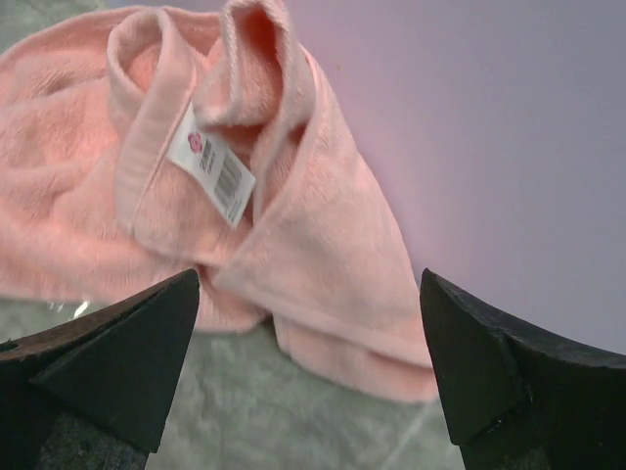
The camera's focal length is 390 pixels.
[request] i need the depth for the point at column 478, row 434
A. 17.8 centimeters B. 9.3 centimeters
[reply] B. 9.3 centimeters
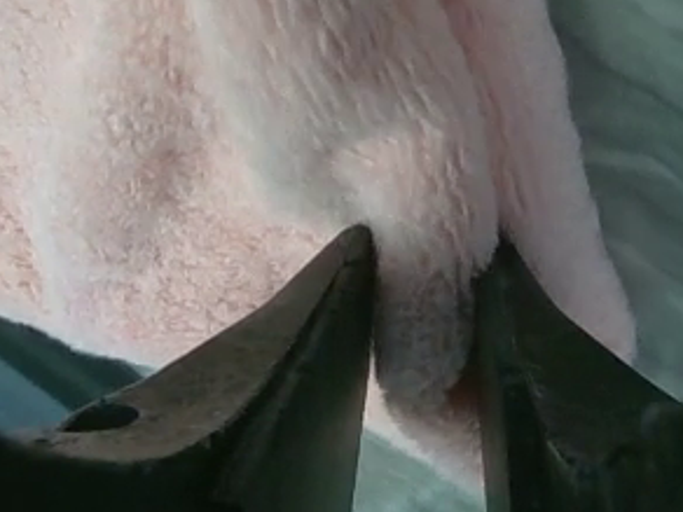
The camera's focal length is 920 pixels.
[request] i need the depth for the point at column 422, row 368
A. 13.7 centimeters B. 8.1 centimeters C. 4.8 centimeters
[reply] A. 13.7 centimeters
